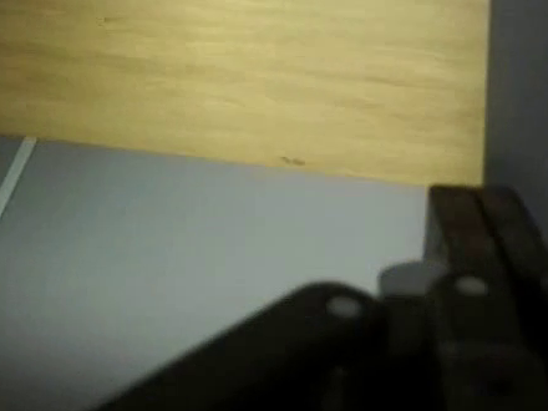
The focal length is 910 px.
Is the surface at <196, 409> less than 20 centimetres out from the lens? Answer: yes
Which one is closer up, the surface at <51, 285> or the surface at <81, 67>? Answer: surface at <81, 67>
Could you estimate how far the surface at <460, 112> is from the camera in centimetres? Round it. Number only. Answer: 86
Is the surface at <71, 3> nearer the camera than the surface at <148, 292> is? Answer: yes
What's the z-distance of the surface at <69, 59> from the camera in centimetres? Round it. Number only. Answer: 89
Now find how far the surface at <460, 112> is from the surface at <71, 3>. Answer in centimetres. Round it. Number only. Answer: 38
